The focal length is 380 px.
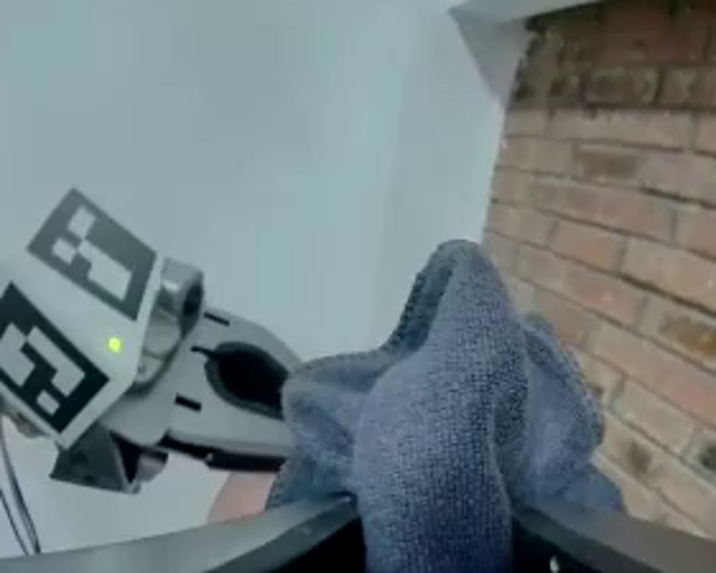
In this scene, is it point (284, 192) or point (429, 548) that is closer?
point (429, 548)

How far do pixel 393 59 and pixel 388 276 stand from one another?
0.394 m

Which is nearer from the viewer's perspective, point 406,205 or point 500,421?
point 500,421

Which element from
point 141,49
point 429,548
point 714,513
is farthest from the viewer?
point 141,49

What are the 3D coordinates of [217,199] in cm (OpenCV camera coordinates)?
(-23.8, -14.6, 64.4)

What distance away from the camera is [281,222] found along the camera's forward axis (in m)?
0.662

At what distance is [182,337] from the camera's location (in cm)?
19.4

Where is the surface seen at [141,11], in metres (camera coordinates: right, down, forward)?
(-0.378, -0.457, 0.550)

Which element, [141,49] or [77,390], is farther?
[141,49]

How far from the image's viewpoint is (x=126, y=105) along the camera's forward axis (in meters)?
0.586

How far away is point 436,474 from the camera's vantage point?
0.252 feet

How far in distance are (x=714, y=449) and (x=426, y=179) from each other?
23.86 inches

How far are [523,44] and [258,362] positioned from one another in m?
0.724

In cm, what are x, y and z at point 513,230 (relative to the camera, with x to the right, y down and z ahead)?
(27.2, -10.2, 64.0)

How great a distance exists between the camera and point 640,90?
408mm

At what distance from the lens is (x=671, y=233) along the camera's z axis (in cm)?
38.1

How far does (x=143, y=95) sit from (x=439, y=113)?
50.5cm

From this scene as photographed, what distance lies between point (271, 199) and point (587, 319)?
0.541 metres

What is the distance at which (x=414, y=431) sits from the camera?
0.083m

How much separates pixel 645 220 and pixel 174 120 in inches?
28.86

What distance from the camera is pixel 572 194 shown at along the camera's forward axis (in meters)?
0.525

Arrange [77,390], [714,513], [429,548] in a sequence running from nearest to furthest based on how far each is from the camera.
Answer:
[429,548] < [77,390] < [714,513]

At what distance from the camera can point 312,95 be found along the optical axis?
0.636 metres
